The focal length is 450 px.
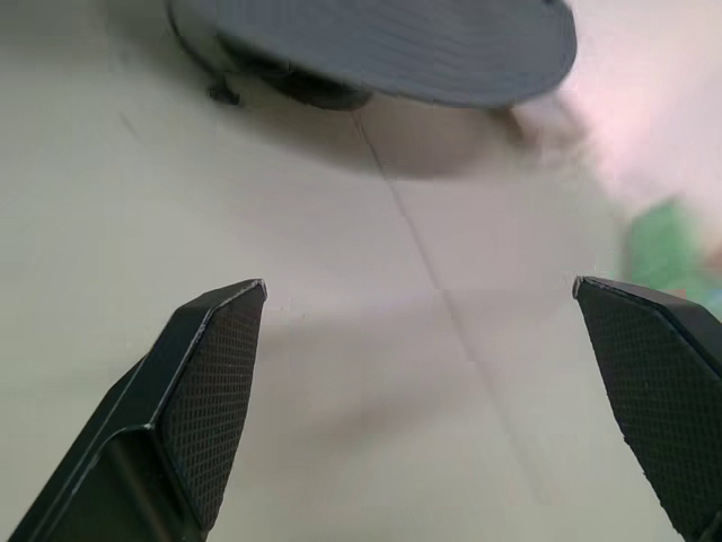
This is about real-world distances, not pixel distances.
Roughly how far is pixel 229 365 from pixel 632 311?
74 millimetres

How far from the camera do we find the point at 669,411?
0.069 meters

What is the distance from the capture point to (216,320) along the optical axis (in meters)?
0.074

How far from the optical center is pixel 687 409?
0.066 meters

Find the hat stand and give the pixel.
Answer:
[296,89]

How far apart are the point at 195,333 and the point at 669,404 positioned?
7.5 cm

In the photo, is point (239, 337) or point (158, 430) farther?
point (239, 337)

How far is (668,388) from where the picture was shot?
0.069 metres

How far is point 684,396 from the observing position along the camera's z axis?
66 mm

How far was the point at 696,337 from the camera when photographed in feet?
0.218

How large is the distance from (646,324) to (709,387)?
15 mm

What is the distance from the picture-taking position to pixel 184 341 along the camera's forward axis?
6.8 cm

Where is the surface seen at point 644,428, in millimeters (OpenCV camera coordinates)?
(49, 27, 75)

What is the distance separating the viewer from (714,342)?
0.065m

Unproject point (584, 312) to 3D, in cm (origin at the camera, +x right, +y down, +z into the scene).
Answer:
(5.2, 0.9, 10.0)
